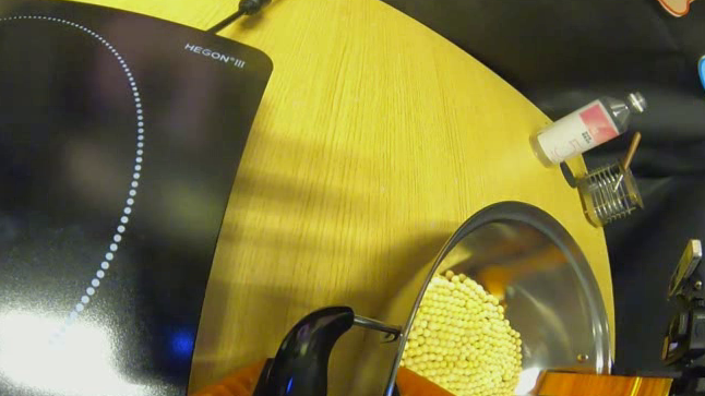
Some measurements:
[request] Which would the camera see as farther away: the spot at column 387, row 394 or the spot at column 342, row 115?
[reply] the spot at column 342, row 115
[request] Need depth of the spot at column 205, row 374 from the camera. (Unit: centimetres)
[reply] 13.3 cm
[request] Measure the spot at column 205, row 374 to the spot at column 108, row 47, straight line. (Unit: centimetres)
[reply] 18.4 cm
[request] hey which is further back, the spot at column 218, row 14 or the spot at column 108, row 47
[reply] the spot at column 218, row 14
[request] i need the depth for the spot at column 289, row 290
(Unit: centimetres)
[reply] 17.2 cm
